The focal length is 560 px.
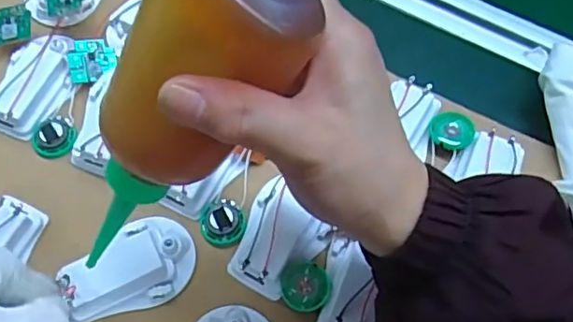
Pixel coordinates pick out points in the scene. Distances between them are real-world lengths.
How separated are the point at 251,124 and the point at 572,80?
0.780ft

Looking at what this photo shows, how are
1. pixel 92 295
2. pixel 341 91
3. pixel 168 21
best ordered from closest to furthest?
1. pixel 168 21
2. pixel 341 91
3. pixel 92 295

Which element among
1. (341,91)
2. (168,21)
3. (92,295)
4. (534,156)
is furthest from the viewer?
(534,156)

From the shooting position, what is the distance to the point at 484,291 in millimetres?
213

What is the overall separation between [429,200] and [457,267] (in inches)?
1.09

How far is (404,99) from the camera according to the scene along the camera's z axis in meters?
0.364

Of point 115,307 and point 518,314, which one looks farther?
point 115,307

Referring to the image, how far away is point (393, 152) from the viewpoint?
21.8 centimetres

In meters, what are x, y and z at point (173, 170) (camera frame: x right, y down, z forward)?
(-0.048, 0.004, 0.238)

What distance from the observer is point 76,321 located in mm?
324

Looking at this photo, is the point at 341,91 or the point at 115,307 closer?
the point at 341,91

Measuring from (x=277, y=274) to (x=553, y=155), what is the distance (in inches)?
7.38

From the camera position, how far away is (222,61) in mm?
192

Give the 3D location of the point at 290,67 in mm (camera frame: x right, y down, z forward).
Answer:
(1, -35, 208)

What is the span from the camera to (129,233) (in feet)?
1.126

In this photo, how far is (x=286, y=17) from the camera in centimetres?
19.7

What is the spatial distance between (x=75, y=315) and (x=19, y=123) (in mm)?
134

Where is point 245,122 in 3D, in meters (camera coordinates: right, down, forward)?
(-0.015, -0.014, 0.198)

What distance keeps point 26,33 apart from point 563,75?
0.355 metres

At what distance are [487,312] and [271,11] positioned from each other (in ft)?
0.451

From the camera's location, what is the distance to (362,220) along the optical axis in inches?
8.65

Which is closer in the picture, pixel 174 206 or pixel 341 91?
pixel 341 91

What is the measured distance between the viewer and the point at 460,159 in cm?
35.1
